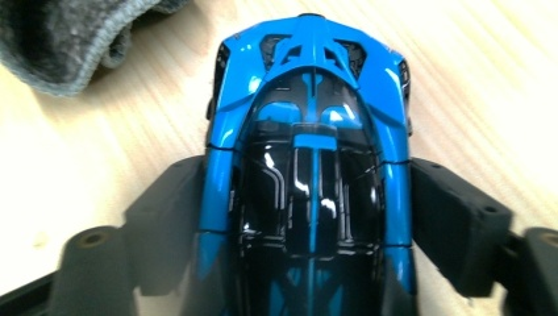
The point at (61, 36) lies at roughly 9.8 cm from the camera.
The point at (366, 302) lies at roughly 6.6 cm from the camera.
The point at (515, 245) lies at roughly 6.2 cm from the camera.
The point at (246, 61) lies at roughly 8.4 cm from the camera.
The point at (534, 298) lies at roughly 5.2 cm from the camera.
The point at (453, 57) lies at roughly 12.9 cm from the camera.
